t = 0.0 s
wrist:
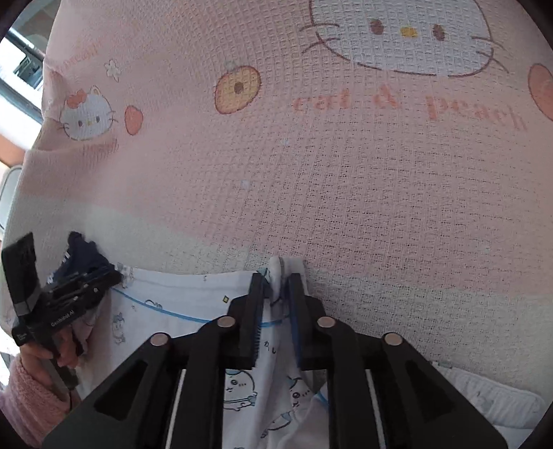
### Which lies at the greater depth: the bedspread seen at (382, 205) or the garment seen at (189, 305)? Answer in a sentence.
Measured from the camera, the farther of the bedspread seen at (382, 205) and the garment seen at (189, 305) is the garment.

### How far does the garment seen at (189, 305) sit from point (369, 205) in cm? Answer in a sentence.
The distance of point (369, 205) from the garment seen at (189, 305) is about 14.5 cm.

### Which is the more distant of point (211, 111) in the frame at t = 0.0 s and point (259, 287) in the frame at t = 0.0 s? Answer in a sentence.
Comparing point (259, 287) in the frame at t = 0.0 s and point (211, 111) in the frame at t = 0.0 s, the more distant object is point (211, 111) in the frame at t = 0.0 s.

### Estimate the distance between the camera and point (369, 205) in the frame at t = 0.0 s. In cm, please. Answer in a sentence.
Seen from the camera, point (369, 205) in the frame at t = 0.0 s lies at a depth of 11.9 cm.

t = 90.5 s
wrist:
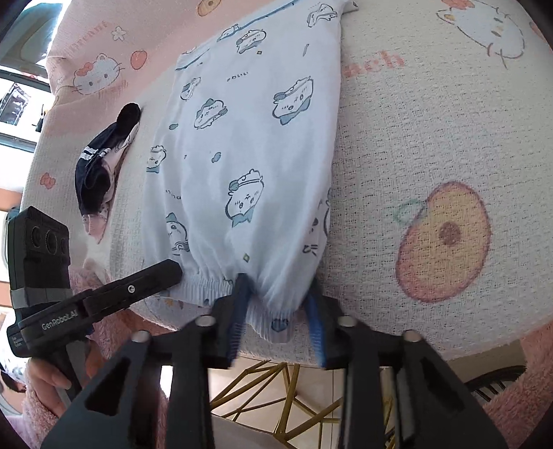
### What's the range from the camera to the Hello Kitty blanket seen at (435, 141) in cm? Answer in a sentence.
The camera's distance to the Hello Kitty blanket seen at (435, 141) comes out to 9.8 cm.

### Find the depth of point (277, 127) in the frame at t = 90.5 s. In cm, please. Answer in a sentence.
In camera coordinates, point (277, 127) in the frame at t = 90.5 s has a depth of 13.4 cm.

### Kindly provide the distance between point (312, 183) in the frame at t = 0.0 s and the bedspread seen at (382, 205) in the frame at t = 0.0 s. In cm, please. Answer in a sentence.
Point (312, 183) in the frame at t = 0.0 s and the bedspread seen at (382, 205) in the frame at t = 0.0 s are 4.7 cm apart.

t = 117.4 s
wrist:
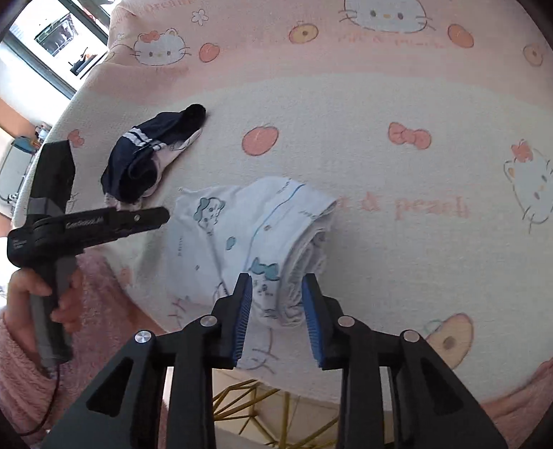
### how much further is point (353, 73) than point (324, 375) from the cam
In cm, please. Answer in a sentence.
With point (324, 375) set to zero depth, point (353, 73) sits at 11.3 cm.

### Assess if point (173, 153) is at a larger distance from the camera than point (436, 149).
yes

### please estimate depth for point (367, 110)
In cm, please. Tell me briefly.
The depth of point (367, 110) is 25.2 cm.

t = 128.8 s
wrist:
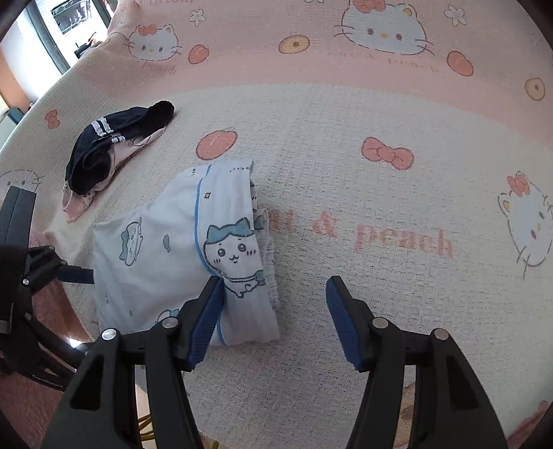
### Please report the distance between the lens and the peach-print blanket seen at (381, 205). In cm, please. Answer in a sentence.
The depth of the peach-print blanket seen at (381, 205) is 16.7 cm.

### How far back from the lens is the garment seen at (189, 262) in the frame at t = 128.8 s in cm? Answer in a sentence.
From where the picture was taken, the garment seen at (189, 262) in the frame at t = 128.8 s is about 12.8 cm away.

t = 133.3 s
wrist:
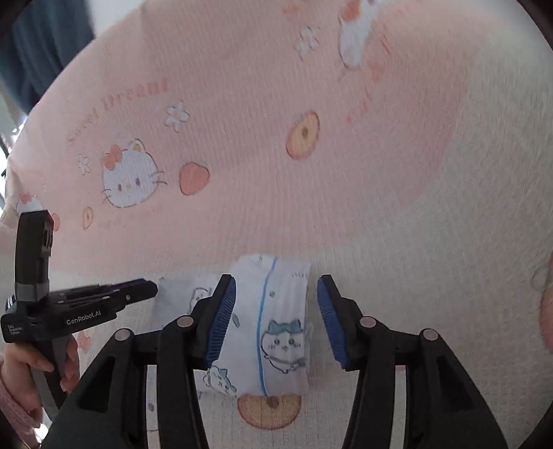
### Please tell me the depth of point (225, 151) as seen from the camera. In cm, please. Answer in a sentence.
The estimated depth of point (225, 151) from the camera is 33.8 cm.

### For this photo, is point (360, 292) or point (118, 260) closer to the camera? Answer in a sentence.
When point (360, 292) and point (118, 260) are compared by distance to the camera, the closer is point (360, 292).

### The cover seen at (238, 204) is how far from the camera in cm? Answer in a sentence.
The estimated depth of the cover seen at (238, 204) from the camera is 29.0 cm.

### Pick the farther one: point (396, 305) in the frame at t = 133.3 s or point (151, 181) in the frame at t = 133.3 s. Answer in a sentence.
Depth comparison of point (396, 305) in the frame at t = 133.3 s and point (151, 181) in the frame at t = 133.3 s: the farther is point (151, 181) in the frame at t = 133.3 s.

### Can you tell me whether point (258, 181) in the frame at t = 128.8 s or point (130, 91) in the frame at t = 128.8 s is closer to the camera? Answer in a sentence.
Comparing point (258, 181) in the frame at t = 128.8 s with point (130, 91) in the frame at t = 128.8 s, the nearer to the camera is point (258, 181) in the frame at t = 128.8 s.

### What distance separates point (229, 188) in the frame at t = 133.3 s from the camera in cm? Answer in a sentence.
From the lens, point (229, 188) in the frame at t = 133.3 s is about 31.8 cm away.

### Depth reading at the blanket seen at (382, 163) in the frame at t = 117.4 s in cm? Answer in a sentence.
The blanket seen at (382, 163) in the frame at t = 117.4 s has a depth from the camera of 22.1 cm.

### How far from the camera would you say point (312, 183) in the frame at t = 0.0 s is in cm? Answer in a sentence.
The camera is separated from point (312, 183) in the frame at t = 0.0 s by 13.9 cm.

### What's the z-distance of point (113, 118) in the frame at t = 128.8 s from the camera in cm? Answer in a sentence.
Seen from the camera, point (113, 118) in the frame at t = 128.8 s lies at a depth of 26.2 cm.

